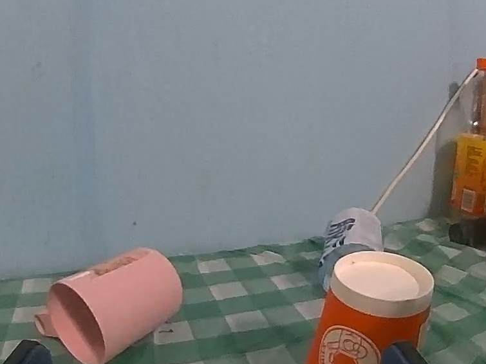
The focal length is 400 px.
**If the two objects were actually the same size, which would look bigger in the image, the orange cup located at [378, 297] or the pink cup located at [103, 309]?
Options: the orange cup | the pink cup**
the orange cup

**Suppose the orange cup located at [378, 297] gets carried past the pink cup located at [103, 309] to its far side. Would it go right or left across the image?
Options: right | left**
left

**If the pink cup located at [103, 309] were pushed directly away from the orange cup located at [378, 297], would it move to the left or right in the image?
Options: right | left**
left

